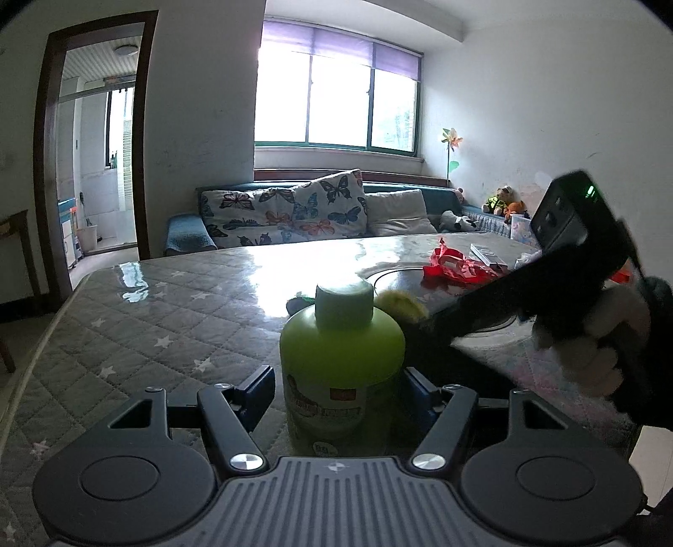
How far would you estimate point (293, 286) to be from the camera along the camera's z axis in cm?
43.9

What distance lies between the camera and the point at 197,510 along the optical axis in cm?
4.4

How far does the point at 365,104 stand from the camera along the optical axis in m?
2.689

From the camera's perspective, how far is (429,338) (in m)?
0.179

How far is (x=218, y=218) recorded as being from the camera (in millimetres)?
1628

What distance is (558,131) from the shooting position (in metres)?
1.627

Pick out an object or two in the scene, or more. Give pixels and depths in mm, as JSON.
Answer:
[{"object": "white butterfly-print cushion", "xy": [282, 215], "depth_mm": 1785}, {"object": "green bottle", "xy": [341, 370], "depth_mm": 114}, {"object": "table cover", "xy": [139, 319], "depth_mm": 324}]

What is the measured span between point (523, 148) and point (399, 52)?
173.4 centimetres

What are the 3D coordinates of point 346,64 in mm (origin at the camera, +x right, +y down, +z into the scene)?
(90, -2272, 2423)

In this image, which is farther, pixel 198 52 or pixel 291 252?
pixel 198 52

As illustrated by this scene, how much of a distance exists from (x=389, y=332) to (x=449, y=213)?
2560 mm

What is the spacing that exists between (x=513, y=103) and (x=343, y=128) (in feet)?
5.249

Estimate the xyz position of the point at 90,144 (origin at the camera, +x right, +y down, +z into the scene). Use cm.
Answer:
(-308.2, -191.4, 263.3)

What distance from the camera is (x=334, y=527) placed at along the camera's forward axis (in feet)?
0.137

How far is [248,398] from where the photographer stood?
0.344ft

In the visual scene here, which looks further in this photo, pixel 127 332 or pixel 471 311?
pixel 127 332

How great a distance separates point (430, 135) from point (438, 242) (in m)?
2.694
